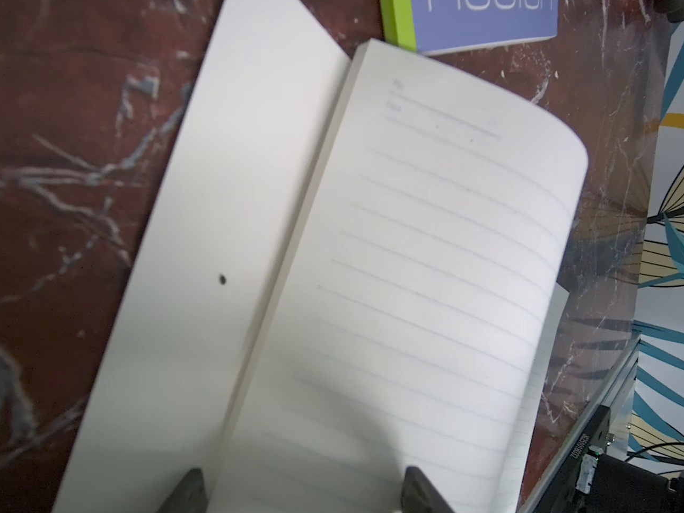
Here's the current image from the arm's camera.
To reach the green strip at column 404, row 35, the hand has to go right.
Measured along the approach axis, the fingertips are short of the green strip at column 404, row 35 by 7.9 cm.
